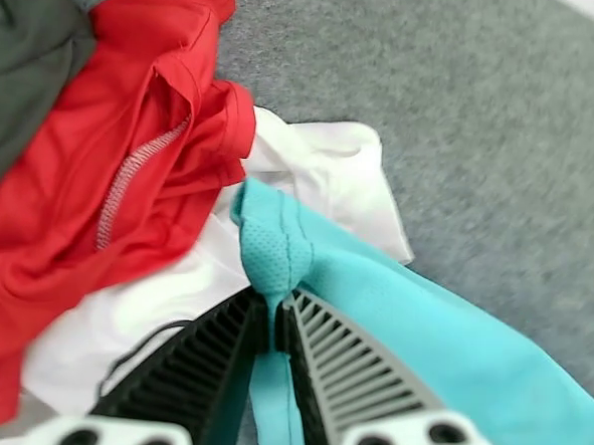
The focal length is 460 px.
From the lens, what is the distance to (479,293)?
0.896 ft

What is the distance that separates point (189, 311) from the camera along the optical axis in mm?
230

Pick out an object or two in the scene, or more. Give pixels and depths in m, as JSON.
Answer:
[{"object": "dark grey garment", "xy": [21, 34], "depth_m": 0.219}, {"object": "white shirt", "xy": [320, 166], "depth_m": 0.275}]

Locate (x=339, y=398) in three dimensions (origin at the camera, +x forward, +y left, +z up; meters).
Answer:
(0.087, -0.008, -0.033)

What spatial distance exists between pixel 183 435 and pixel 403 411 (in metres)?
0.039

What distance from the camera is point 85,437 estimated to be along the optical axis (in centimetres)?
7.2

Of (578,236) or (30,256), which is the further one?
(578,236)

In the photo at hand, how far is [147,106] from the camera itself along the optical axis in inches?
8.53

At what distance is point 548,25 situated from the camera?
32.9 centimetres

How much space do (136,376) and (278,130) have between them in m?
0.202

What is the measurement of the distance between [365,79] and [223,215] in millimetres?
133

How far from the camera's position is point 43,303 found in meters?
0.194

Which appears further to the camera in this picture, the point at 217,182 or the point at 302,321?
the point at 217,182

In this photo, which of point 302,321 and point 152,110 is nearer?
point 302,321

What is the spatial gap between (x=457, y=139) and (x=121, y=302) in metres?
0.227

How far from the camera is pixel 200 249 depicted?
0.783ft

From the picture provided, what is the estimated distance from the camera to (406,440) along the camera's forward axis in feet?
0.239

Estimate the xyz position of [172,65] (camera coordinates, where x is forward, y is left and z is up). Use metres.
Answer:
(0.206, 0.056, 0.071)
